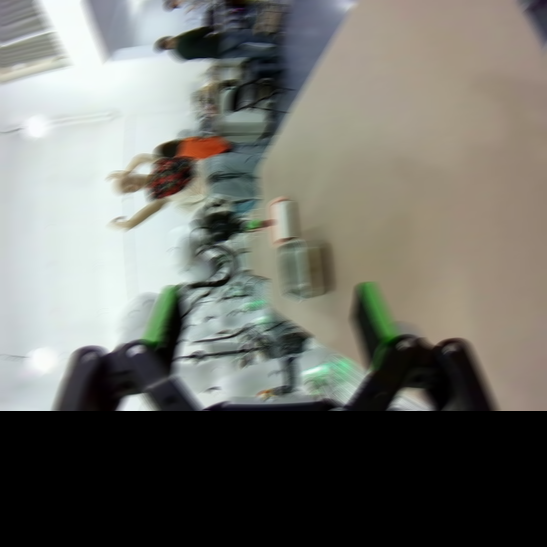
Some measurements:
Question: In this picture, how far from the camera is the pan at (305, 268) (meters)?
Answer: about 0.6 m

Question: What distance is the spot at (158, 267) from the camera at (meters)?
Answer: about 4.6 m

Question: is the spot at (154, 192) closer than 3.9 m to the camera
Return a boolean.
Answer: true

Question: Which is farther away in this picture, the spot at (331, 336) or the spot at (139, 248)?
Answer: the spot at (139, 248)

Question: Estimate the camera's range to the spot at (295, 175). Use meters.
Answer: about 0.8 m

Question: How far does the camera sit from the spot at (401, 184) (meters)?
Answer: about 0.4 m

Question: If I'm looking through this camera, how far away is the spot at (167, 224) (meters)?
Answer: about 4.7 m

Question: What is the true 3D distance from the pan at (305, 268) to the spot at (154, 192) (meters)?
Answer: about 1.7 m

